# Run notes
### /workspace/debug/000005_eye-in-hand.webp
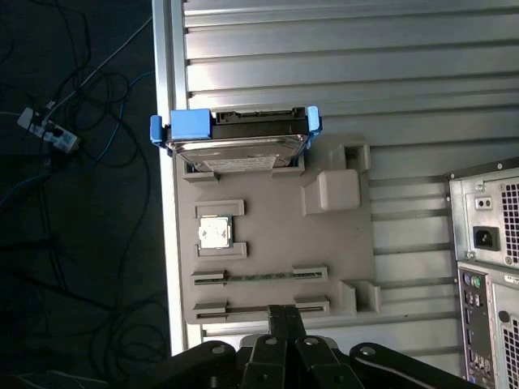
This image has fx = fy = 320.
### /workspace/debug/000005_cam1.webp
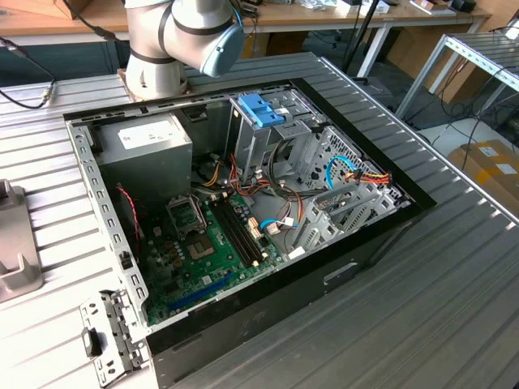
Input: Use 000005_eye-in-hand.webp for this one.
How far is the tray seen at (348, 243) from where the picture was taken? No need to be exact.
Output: 0.37 metres
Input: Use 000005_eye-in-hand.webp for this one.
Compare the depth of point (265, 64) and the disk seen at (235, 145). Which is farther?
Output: point (265, 64)
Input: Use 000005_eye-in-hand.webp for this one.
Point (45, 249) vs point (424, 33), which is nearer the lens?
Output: point (424, 33)
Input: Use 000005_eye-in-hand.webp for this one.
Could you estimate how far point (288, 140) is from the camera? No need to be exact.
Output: 0.23 metres
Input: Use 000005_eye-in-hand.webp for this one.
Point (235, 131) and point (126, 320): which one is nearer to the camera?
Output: point (235, 131)
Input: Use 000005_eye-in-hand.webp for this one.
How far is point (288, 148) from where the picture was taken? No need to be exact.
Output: 0.24 metres
